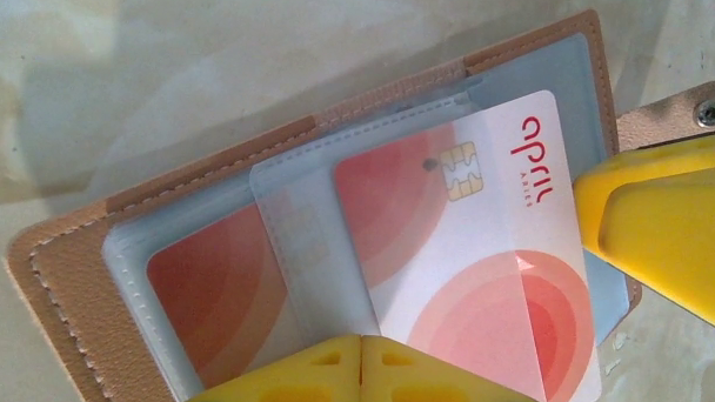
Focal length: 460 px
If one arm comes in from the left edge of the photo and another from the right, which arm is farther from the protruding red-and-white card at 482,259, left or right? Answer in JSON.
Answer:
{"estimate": "left"}
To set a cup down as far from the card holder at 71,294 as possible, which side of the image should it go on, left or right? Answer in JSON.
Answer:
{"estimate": "right"}
